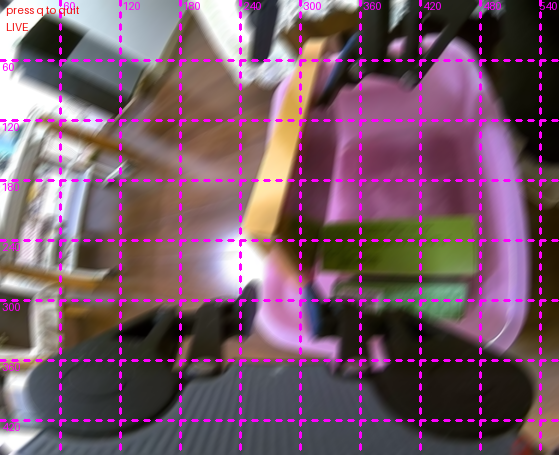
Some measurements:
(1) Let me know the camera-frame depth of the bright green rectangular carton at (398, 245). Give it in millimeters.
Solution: 176 mm
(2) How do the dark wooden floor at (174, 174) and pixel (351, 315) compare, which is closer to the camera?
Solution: Pixel (351, 315)
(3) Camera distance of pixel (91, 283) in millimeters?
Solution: 1189 mm
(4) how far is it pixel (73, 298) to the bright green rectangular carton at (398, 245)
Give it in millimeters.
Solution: 2263 mm
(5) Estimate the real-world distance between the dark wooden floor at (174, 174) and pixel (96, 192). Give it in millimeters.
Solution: 1169 mm
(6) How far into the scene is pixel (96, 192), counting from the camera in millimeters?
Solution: 1560 mm
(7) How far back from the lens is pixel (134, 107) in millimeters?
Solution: 1484 mm
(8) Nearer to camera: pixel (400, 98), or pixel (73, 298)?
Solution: Pixel (400, 98)
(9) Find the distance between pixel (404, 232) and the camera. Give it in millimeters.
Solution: 175 mm
